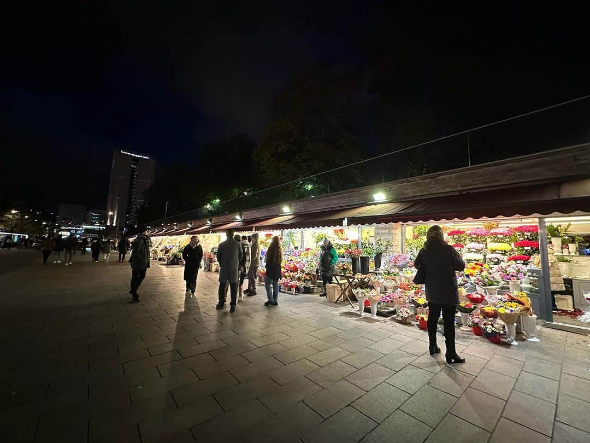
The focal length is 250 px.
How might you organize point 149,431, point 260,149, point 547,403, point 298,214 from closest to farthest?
point 149,431 < point 547,403 < point 298,214 < point 260,149

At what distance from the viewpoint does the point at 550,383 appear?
118 inches

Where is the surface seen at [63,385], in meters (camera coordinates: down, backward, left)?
(1.80, -2.74, 2.54)

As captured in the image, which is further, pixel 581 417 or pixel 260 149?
pixel 260 149

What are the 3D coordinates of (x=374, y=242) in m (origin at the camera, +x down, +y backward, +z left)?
(0.71, -8.69, -2.77)

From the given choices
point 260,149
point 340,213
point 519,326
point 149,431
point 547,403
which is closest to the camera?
point 149,431

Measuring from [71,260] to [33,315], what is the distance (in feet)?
56.5

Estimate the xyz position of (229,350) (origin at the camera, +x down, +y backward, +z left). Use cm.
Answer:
(196, -380, 100)

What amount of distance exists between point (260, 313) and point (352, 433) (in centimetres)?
401

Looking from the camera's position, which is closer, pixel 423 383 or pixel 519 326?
pixel 423 383

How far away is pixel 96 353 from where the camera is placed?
358 cm

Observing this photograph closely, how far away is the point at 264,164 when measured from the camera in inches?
715

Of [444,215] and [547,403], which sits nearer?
[547,403]

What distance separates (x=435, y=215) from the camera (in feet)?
18.2

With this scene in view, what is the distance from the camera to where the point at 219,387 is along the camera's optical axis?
9.12 feet

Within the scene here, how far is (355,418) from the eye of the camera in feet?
7.68

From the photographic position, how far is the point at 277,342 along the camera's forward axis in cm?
417

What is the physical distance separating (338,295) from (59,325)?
20.5 feet

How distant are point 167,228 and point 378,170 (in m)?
31.1

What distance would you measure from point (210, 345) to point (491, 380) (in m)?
3.86

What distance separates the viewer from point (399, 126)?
1247cm

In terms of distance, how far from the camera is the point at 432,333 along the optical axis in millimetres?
3791

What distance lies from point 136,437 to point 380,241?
7839 millimetres
